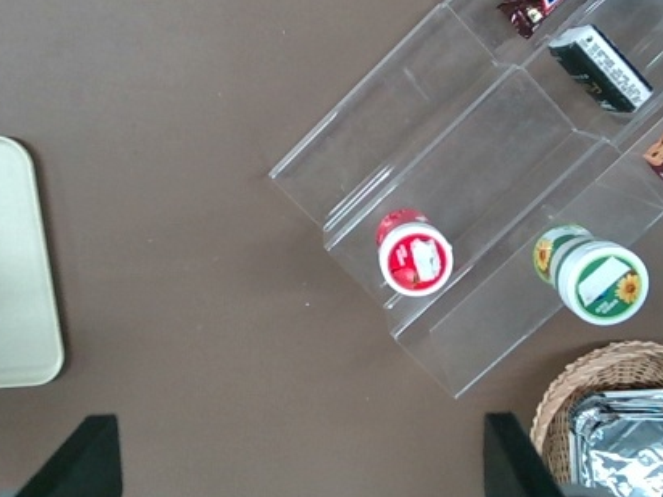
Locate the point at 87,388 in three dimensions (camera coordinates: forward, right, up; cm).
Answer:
(68.5, -25.3, -14.4)

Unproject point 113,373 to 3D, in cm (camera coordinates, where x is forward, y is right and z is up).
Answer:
(67.9, -22.5, -12.9)

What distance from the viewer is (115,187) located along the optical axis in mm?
630

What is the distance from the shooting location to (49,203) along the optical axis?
0.64m

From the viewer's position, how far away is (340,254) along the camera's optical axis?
0.62 m

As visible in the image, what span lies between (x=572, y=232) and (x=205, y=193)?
350 mm

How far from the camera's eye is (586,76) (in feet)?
1.56

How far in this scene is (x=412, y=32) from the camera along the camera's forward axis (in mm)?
575

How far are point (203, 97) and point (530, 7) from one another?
30.5 cm

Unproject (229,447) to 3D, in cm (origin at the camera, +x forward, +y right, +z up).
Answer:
(69.1, -10.7, -20.8)

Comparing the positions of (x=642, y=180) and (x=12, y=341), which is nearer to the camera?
(x=642, y=180)

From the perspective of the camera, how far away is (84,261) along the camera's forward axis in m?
0.65

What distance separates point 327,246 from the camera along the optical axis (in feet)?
2.04

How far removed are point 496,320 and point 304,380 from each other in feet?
0.69

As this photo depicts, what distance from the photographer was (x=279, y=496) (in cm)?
70.2

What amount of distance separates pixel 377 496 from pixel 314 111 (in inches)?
16.01

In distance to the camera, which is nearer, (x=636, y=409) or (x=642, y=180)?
(x=642, y=180)

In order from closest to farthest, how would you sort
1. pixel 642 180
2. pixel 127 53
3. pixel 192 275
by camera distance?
pixel 642 180 < pixel 127 53 < pixel 192 275

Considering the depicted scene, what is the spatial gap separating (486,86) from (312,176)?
0.19 meters

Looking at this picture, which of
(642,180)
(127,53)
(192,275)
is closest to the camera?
(642,180)

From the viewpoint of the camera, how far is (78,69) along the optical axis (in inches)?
23.72

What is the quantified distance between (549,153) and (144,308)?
0.43 meters
